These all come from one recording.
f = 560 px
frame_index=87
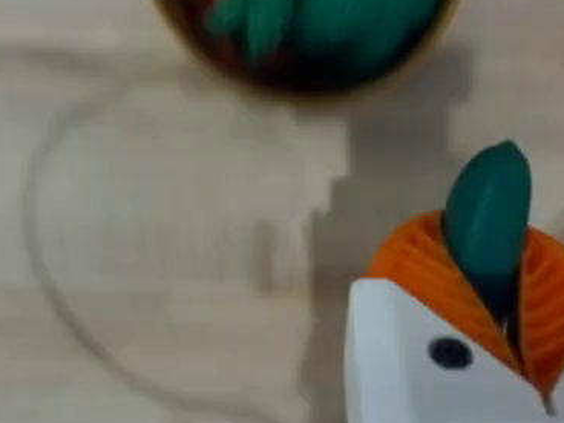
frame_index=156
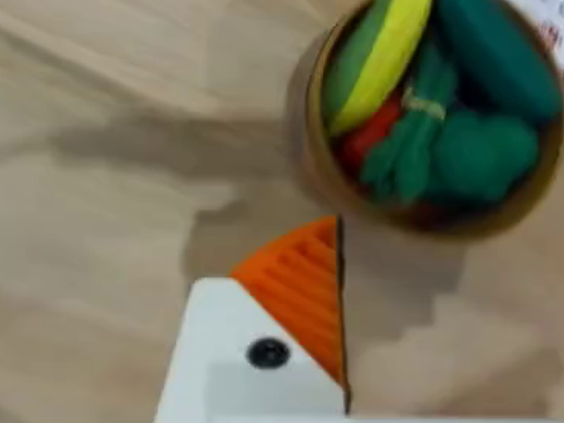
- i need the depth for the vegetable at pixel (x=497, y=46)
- Approximately 11 inches.
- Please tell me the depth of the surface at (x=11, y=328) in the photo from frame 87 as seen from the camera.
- The camera is 14 inches from the surface at (x=11, y=328) in the photo from frame 87.
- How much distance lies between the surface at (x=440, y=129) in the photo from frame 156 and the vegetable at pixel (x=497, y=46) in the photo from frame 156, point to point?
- I get 2 inches.
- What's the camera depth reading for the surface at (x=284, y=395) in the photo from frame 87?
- Looks like 14 inches.
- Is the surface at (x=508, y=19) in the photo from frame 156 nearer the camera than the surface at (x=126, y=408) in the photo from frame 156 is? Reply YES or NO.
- YES
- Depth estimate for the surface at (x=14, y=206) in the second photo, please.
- It's roughly 13 inches from the lens.
